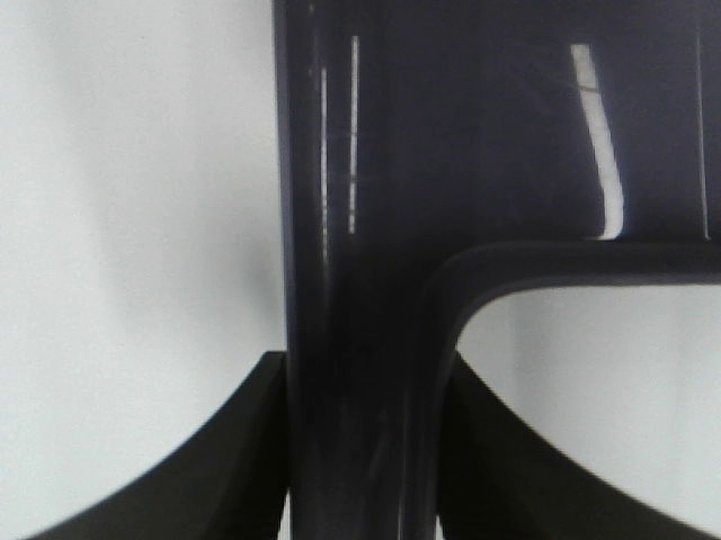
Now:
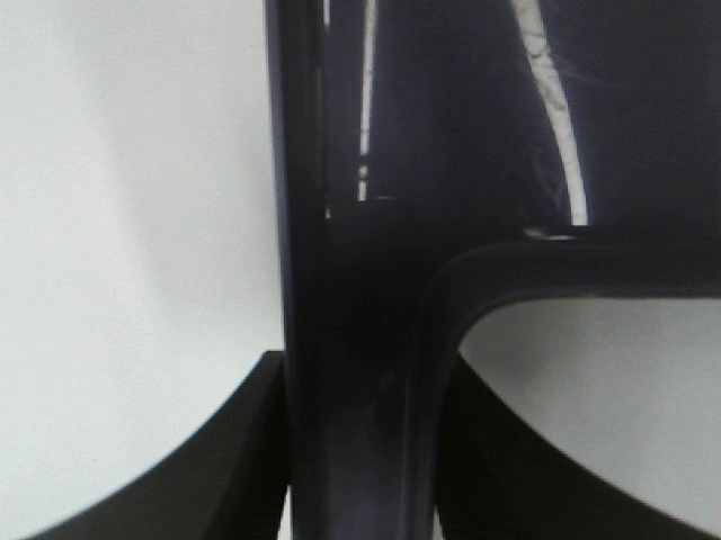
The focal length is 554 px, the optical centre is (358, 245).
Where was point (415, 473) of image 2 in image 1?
moved
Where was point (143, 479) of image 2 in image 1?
on the gripper
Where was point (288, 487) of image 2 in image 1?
moved
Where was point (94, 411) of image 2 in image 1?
out of view
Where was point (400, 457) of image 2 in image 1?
moved
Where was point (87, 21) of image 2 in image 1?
out of view
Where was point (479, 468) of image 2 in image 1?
on the gripper
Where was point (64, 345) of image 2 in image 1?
out of view
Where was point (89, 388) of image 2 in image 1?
out of view
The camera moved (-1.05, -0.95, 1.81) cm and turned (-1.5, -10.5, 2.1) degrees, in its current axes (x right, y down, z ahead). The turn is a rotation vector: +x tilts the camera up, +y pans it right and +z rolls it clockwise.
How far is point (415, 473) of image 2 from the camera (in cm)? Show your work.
Match in image 1: it moved, so can't triangulate
Depth by eye ≈ 12.4 cm
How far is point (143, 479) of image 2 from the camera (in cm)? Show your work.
Match in image 1: it moves with the camera, so can't triangulate
Depth by eye ≈ 7.2 cm
